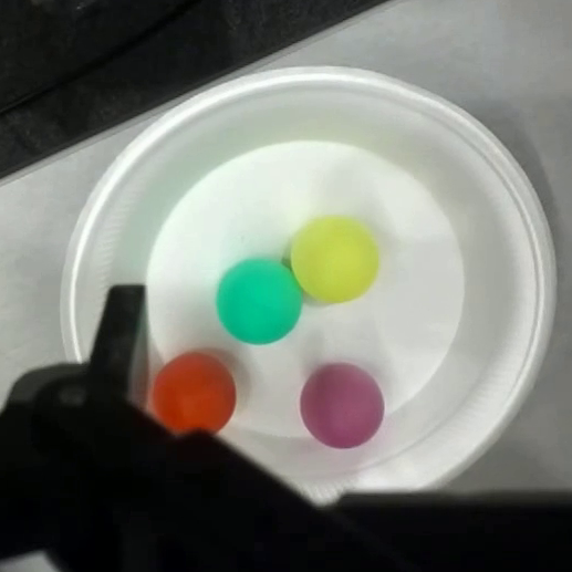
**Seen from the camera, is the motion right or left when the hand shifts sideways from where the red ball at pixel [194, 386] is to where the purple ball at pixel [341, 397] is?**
right

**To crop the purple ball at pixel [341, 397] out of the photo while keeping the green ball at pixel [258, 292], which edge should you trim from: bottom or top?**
bottom

